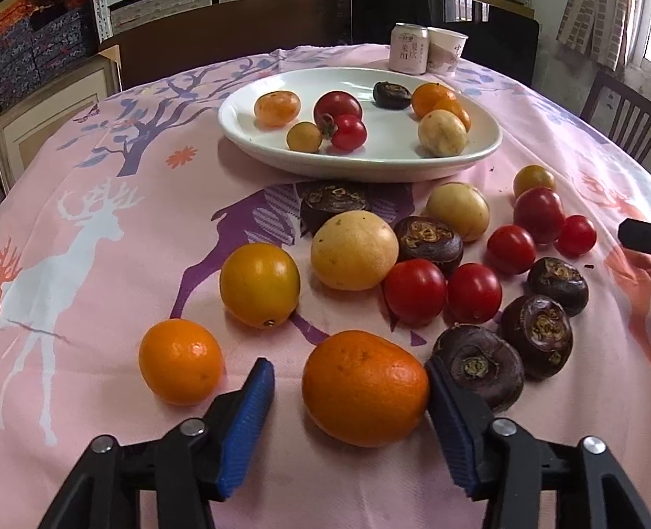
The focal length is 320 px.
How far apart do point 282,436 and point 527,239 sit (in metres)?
0.165

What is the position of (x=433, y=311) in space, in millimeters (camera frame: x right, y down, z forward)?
(49, 21, 141)

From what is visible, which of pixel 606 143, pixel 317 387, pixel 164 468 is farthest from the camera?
pixel 606 143

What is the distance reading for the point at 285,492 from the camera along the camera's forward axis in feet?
0.328

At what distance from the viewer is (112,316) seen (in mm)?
156

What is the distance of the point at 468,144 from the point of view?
262 millimetres

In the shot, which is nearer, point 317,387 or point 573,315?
point 317,387

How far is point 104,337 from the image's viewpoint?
0.145 m

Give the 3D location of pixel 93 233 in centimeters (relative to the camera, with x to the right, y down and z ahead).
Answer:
(-18.2, -2.8, 20.4)

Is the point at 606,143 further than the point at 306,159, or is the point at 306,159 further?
the point at 606,143

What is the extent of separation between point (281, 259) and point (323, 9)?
1.259m

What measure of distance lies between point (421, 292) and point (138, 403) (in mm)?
143

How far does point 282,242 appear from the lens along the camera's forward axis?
0.193 meters

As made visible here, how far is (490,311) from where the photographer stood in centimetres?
13.7

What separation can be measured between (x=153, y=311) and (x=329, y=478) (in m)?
0.125

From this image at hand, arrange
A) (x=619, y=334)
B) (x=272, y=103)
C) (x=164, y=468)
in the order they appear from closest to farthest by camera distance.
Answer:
1. (x=164, y=468)
2. (x=619, y=334)
3. (x=272, y=103)

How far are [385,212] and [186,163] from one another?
0.183 m

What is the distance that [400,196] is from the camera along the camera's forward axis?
223 millimetres

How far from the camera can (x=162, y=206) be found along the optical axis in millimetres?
222

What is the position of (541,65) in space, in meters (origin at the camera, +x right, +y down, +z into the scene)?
(1.099, -1.078, 1.168)

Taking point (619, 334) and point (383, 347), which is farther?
point (619, 334)

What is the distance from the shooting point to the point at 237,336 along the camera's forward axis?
0.150 m

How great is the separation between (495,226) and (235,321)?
17.9 centimetres
